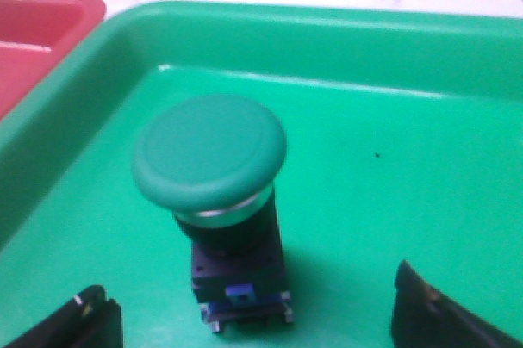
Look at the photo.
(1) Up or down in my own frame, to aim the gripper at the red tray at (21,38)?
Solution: Move the gripper up.
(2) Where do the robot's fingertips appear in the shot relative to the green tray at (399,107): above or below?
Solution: In the shot, the robot's fingertips are below the green tray at (399,107).
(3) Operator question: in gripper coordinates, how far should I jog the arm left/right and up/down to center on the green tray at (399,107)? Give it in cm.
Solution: It's 7.3 centimetres right and 3.8 centimetres up.
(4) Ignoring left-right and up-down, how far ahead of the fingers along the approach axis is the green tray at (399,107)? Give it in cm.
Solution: Around 11.5 centimetres to go.
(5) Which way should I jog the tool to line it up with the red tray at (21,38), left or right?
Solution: Pretty sure it's left.
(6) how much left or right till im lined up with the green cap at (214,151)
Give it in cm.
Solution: 1.0 centimetres left.
